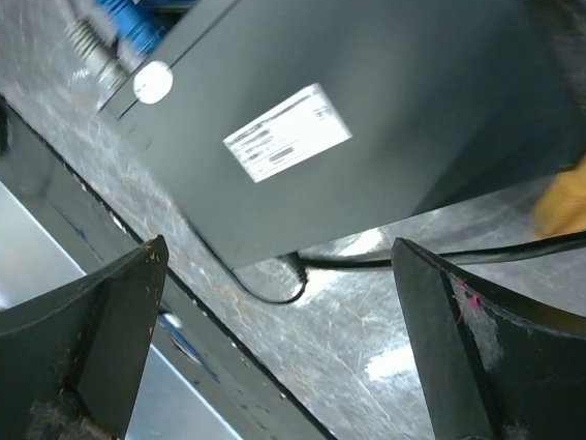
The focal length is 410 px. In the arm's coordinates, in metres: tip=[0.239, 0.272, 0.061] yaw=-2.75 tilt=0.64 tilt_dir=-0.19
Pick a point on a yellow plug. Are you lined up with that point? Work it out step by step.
Yellow plug: at (572, 202)
Spot straight below the gripper: (307, 221)
Gap right in the picture ≈ 0.084 m
Gap up in the picture ≈ 0.028 m
Picture right, in the arm's axes = (cos(yaw), sin(yaw)) = (cos(-2.75), sin(-2.75)) = (-0.924, -0.382)
Picture up, in the arm's axes = (-sin(yaw), cos(yaw)) = (0.382, -0.924)
Move = gap right · picture right + gap up · picture up = 0.084 · (-0.924, -0.382) + 0.028 · (0.382, -0.924) = (-0.067, -0.058) m
New position = tip + move = (0.239, 0.272) + (-0.067, -0.058) = (0.172, 0.214) m
Distance to move = √((-0.067)² + (-0.058)²) = 0.089 m
Lined up (within 0.02 m)? 0.089 ≥ 0.02, so no
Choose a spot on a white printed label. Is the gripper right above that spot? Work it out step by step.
White printed label: at (303, 126)
Spot straight below the gripper: (307, 221)
Gap right in the picture ≈ 0.000 m
Gap up in the picture ≈ 0.042 m
Picture right, in the arm's axes = (cos(yaw), sin(yaw)) = (cos(-2.75), sin(-2.75)) = (-0.924, -0.382)
Picture up, in the arm's axes = (-sin(yaw), cos(yaw)) = (0.382, -0.924)
Move = gap right · picture right + gap up · picture up = 0.000 · (-0.924, -0.382) + 0.042 · (0.382, -0.924) = (0.016, -0.039) m
New position = tip + move = (0.239, 0.272) + (0.016, -0.039) = (0.255, 0.233) m
Distance to move = √(0.016² + (-0.039)²) = 0.042 m
Lined up (within 0.02 m)? 0.042 ≥ 0.02, so no
